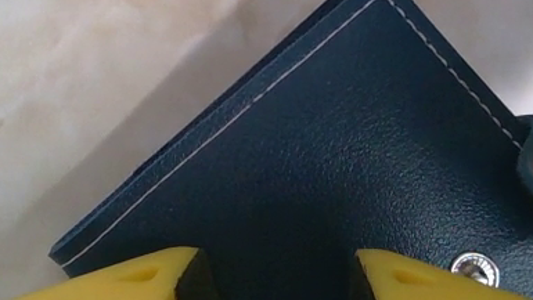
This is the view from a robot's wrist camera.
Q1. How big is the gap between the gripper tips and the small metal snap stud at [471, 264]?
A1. 0.038 m

